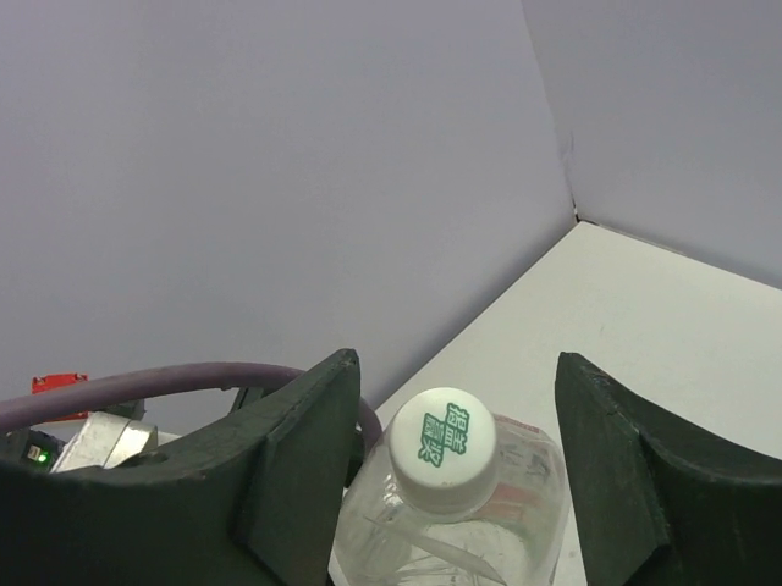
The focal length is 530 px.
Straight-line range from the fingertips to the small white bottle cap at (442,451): 2.6 cm.
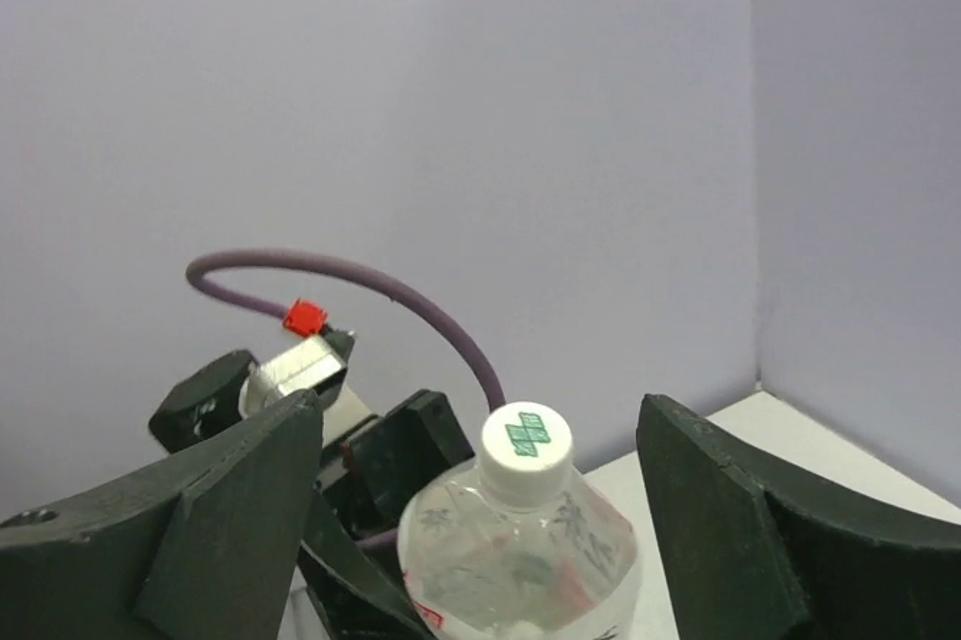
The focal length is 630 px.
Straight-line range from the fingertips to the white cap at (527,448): 5.9 cm.
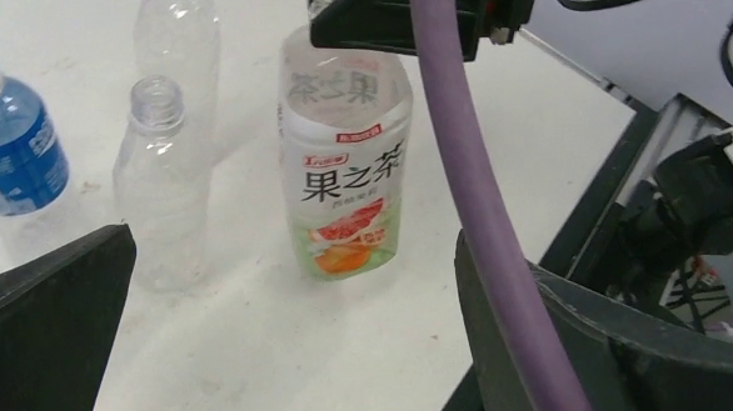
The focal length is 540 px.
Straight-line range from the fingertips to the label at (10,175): 24.4 cm.
